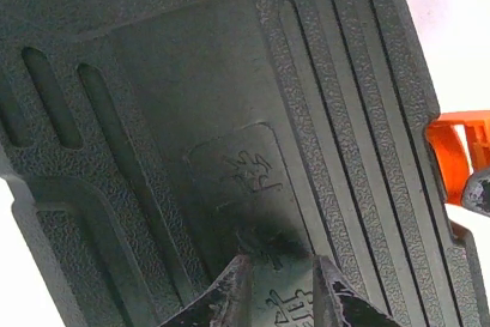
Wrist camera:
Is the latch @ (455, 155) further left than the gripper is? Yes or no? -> No
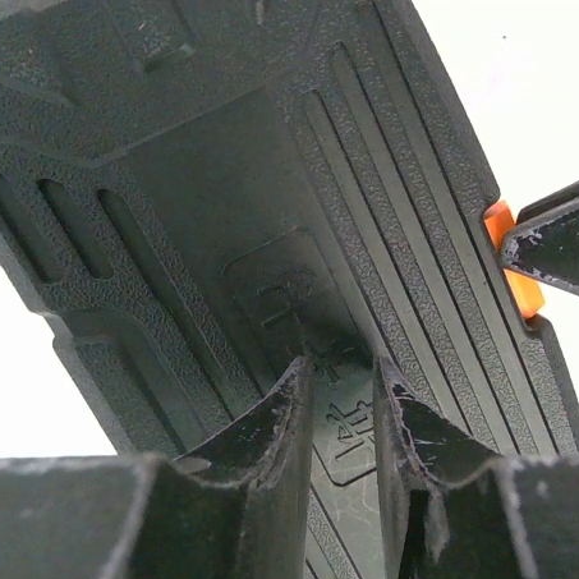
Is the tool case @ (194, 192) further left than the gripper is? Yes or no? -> Yes
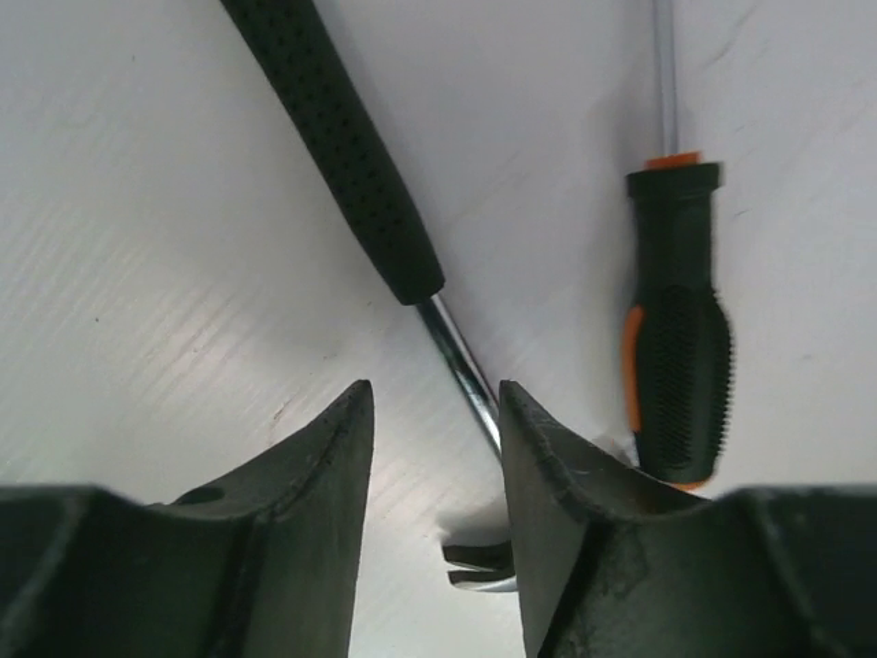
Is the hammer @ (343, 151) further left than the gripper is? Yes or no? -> Yes
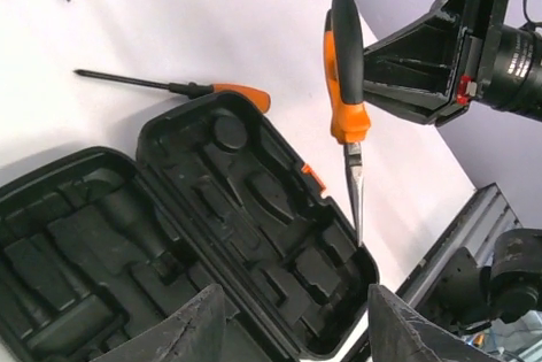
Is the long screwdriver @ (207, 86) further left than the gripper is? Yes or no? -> Yes
